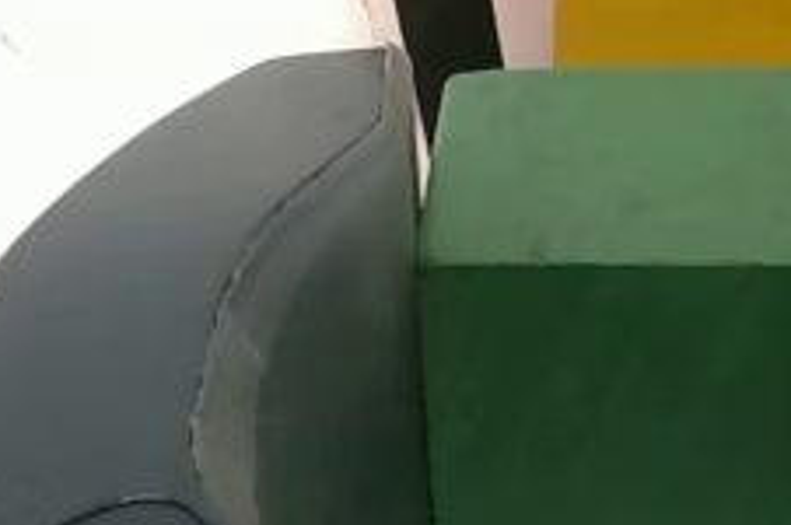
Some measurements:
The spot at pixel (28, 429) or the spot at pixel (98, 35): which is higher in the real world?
The spot at pixel (28, 429) is higher.

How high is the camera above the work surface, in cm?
The camera is at 23.0cm.

